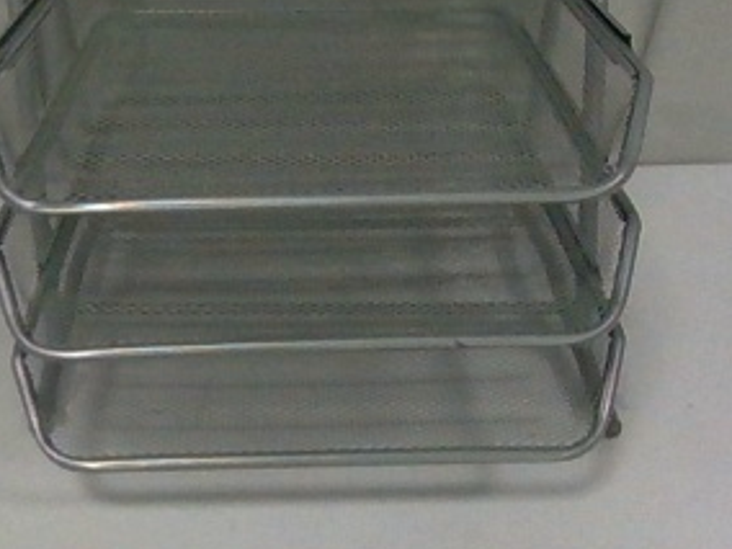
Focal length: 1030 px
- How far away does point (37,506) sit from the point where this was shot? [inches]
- About 18.1 in.
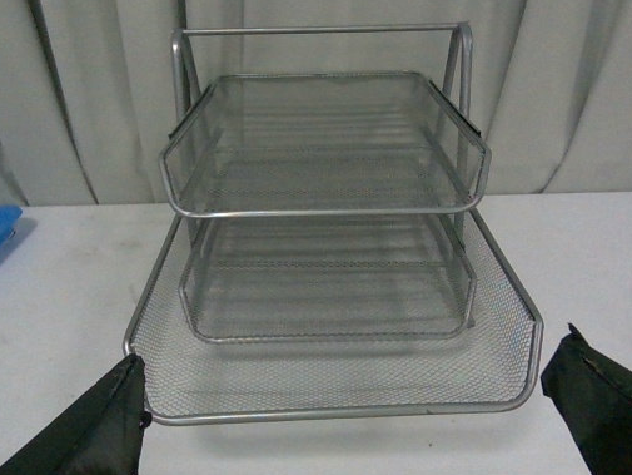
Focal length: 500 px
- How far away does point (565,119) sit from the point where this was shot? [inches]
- About 26.6 in.
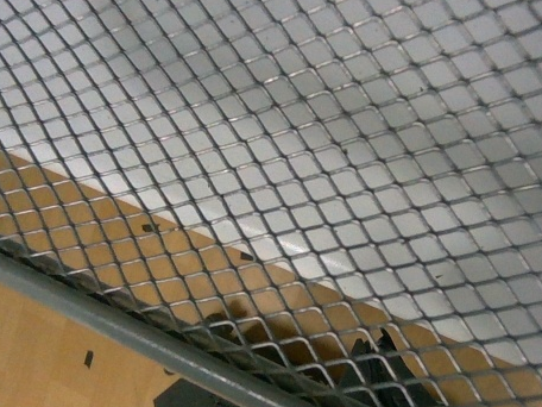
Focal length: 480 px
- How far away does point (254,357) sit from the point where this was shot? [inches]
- About 3.4 in.
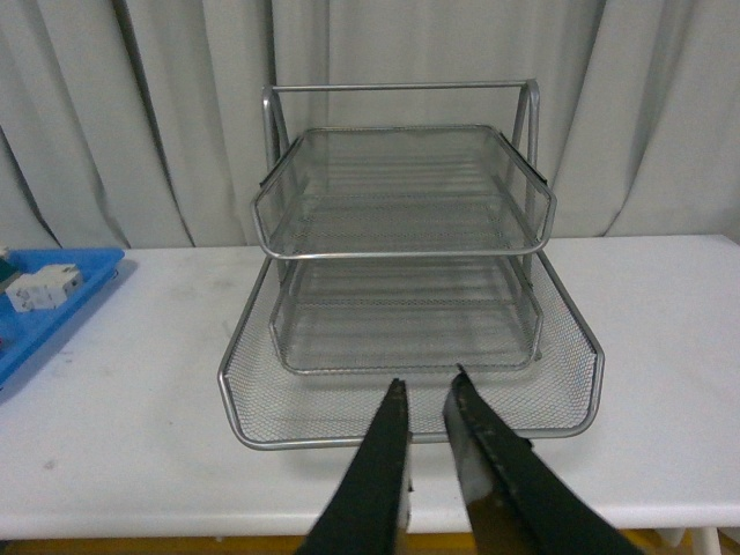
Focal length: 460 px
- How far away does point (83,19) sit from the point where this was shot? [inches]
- About 21.4 in.
